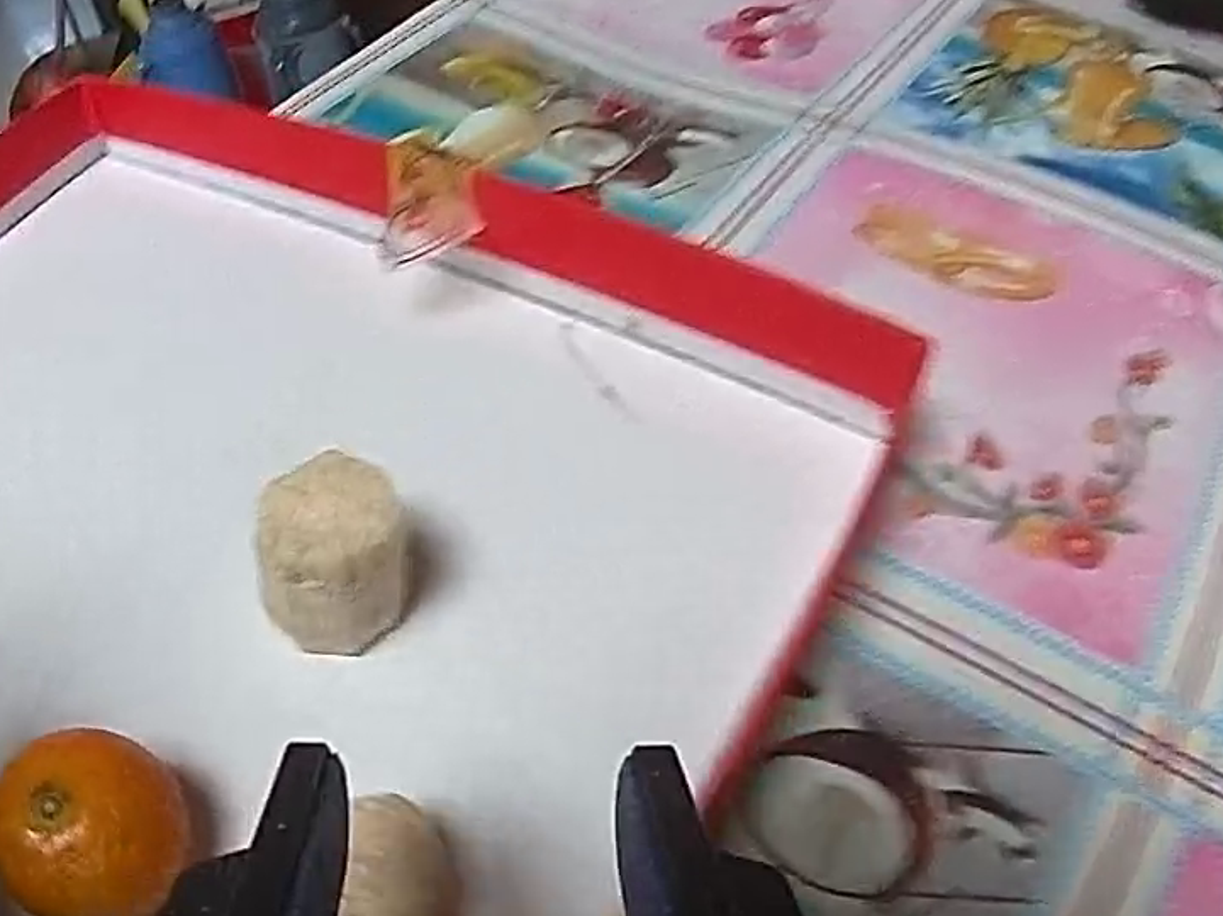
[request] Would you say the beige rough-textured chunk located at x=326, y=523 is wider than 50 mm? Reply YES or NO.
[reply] NO
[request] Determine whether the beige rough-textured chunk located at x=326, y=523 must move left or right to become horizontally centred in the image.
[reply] right
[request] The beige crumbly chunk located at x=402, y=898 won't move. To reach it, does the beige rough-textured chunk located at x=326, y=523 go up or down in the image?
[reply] down
